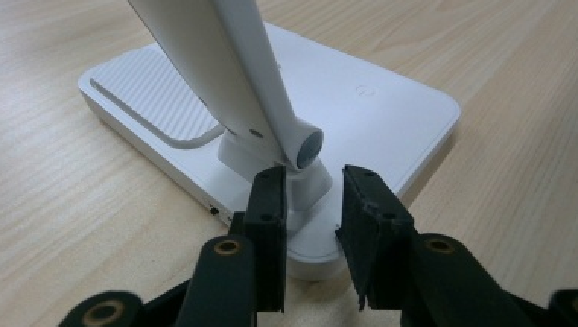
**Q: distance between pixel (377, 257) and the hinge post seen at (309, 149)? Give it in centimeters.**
~3.3 cm

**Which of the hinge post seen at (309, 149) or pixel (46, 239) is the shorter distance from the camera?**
The hinge post seen at (309, 149) is nearer the lens.

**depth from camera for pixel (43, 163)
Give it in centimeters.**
The depth is 16.0 cm.

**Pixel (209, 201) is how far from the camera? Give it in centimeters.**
12.9 cm or so.

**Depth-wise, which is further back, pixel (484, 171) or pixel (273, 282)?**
My answer is pixel (484, 171).

